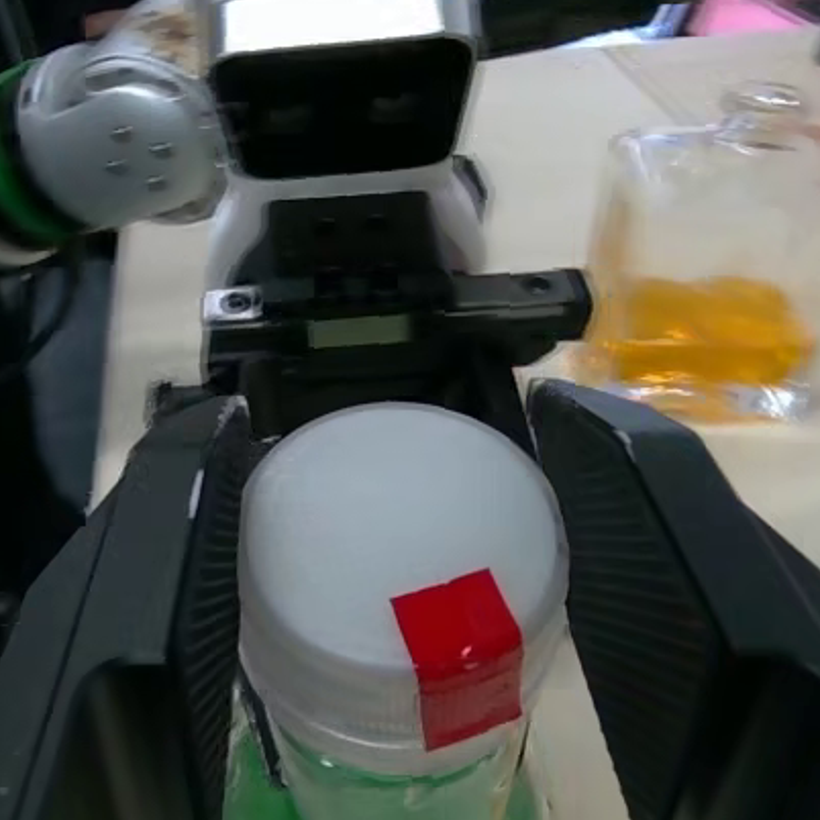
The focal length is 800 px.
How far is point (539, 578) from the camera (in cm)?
7.9
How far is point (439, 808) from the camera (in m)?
0.096
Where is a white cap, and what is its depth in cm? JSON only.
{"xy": [380, 504], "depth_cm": 8.6}
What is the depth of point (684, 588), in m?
0.062
